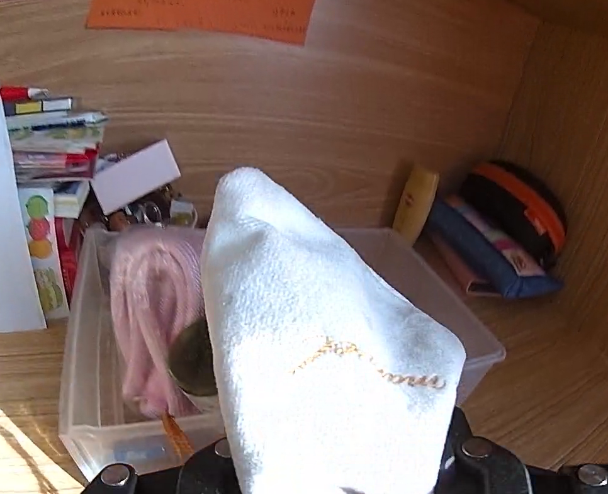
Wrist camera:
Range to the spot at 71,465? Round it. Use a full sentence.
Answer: Looking through the camera, the spot at 71,465 is about 17cm away.
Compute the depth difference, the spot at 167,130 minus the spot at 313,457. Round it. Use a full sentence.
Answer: Relative to the spot at 313,457, the spot at 167,130 is further back by 28cm.
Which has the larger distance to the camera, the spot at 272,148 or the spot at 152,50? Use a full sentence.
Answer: Of the spot at 272,148 and the spot at 152,50, the more remote from the camera is the spot at 272,148.
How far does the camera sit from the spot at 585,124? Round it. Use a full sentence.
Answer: The image puts the spot at 585,124 at a depth of 37cm.
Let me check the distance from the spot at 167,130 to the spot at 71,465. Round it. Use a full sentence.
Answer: The distance from the spot at 167,130 to the spot at 71,465 is 29cm.
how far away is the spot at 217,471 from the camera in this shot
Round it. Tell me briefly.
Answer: The spot at 217,471 appears at a camera distance of 7cm.
